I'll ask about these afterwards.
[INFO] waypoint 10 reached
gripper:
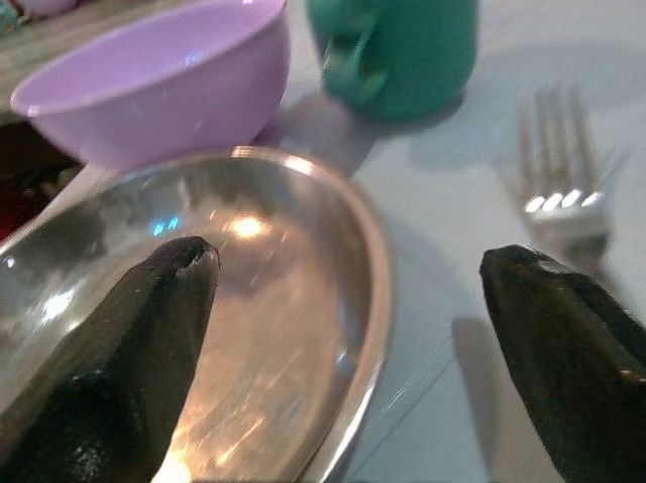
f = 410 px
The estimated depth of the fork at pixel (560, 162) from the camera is 15.4 centimeters.
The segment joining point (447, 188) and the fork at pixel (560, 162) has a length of 4.2 centimeters.
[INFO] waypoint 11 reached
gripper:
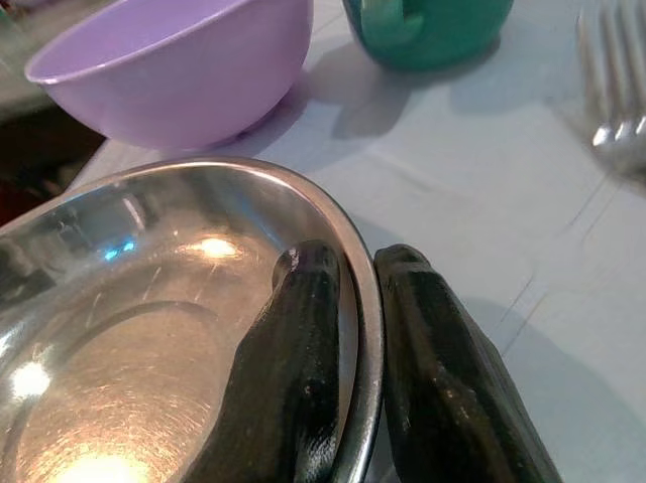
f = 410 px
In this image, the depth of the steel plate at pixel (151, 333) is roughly 13.8 centimeters.
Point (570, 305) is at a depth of 10.6 centimeters.
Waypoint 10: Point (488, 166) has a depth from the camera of 16.4 centimeters.
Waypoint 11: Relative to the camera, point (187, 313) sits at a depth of 14.0 centimeters.
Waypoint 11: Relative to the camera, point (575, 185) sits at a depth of 12.9 centimeters.
